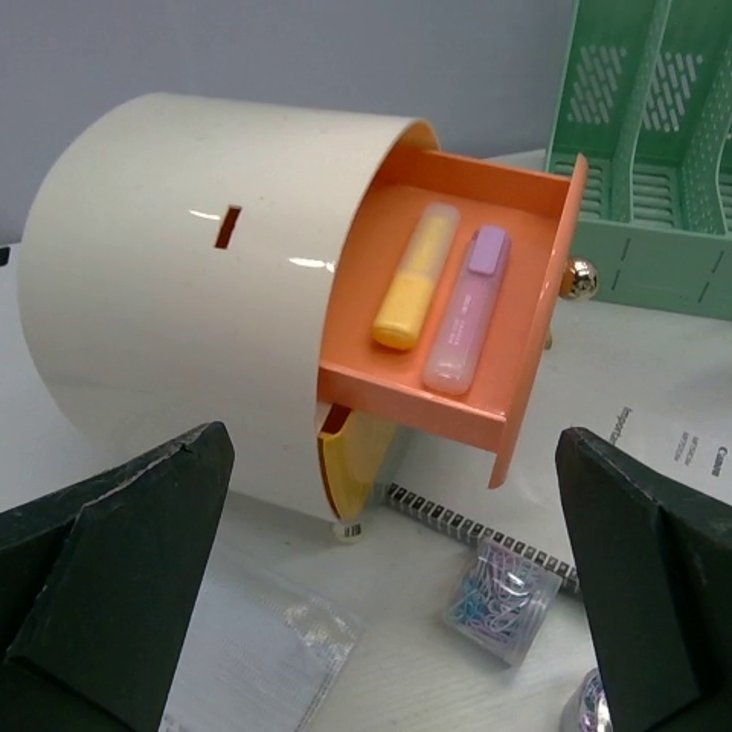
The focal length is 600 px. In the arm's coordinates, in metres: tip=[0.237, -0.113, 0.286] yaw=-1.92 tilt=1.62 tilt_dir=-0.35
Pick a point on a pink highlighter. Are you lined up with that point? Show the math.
Pink highlighter: pixel (456, 351)
Where the gripper would land if it went straight down: (397, 711)
Error right in the picture ≈ 0.026 m
Error up in the picture ≈ 0.112 m
Picture right, in the arm's axes = (cos(yaw), sin(yaw)) = (cos(-1.92), sin(-1.92)) = (-0.342, -0.940)
Picture up, in the arm's axes = (-sin(yaw), cos(yaw)) = (0.940, -0.342)
Move = error right × picture right + error up × picture up = 0.026 × (-0.342, -0.940) + 0.112 × (0.940, -0.342) = (0.096, -0.063) m
New position = tip + move = (0.237, -0.113) + (0.096, -0.063) = (0.333, -0.176) m
Distance to move = √(0.096² + (-0.063)²) = 0.115 m
Lined up (within 0.02 m)? 0.115 ≥ 0.02, so no
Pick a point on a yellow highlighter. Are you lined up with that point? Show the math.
Yellow highlighter: pixel (398, 321)
Where the gripper would land if it went straight down: (397, 711)
Error right in the picture ≈ -0.002 m
Error up in the picture ≈ 0.128 m
Picture right, in the arm's axes = (cos(yaw), sin(yaw)) = (cos(-1.92), sin(-1.92)) = (-0.342, -0.940)
Picture up, in the arm's axes = (-sin(yaw), cos(yaw)) = (0.940, -0.342)
Move = error right × picture right + error up × picture up = -0.002 × (-0.342, -0.940) + 0.128 × (0.940, -0.342) = (0.121, -0.042) m
New position = tip + move = (0.237, -0.113) + (0.121, -0.042) = (0.358, -0.155) m
Distance to move = √(0.121² + (-0.042)²) = 0.128 m
Lined up (within 0.02 m)? 0.128 ≥ 0.02, so no
